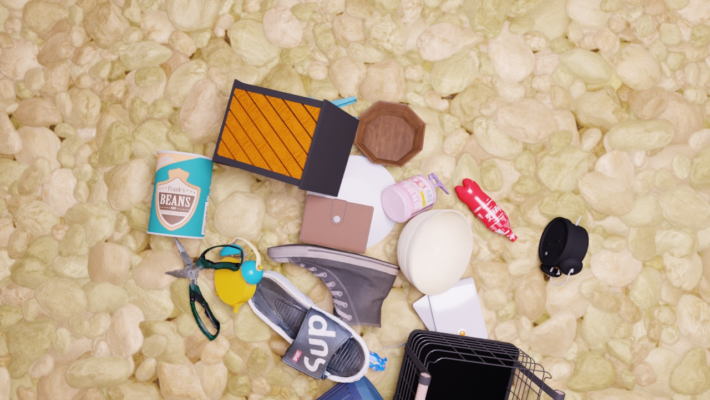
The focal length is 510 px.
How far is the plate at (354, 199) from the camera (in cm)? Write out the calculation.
Edges: (350, 155), (350, 252)
Actual size across the view ≈ 17.5 cm
Size in pixels = 252 − 155 = 97 px
Depth = focal length × actual size / size in pixels = 510 × 17.5 / 97 = 92.0 cm
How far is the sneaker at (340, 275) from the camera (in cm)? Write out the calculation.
Edges: (267, 251), (391, 289)
Actual size across the view ≈ 22.9 cm
Size in pixels = √((391 − 267)² + (289 − 251)²) = 130 px
Depth = focal length × actual size / size in pixels = 510 × 22.9 / 130 = 89.8 cm
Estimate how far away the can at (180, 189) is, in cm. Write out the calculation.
Edges: (186, 152), (175, 237)
Actual size across the view ≈ 15.2 cm
Size in pixels = √((186 − 175)² + (237 − 152)²) = 86 px
Depth = focal length × actual size / size in pixels = 510 × 15.2 / 86 = 90.1 cm
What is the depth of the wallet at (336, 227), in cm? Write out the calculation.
Edges: (303, 217), (370, 230)
Actual size across the view ≈ 12.0 cm
Size in pixels = √((370 − 303)² + (230 − 217)²) = 68 px
Depth = focal length × actual size / size in pixels = 510 × 12.0 / 68 = 90.0 cm
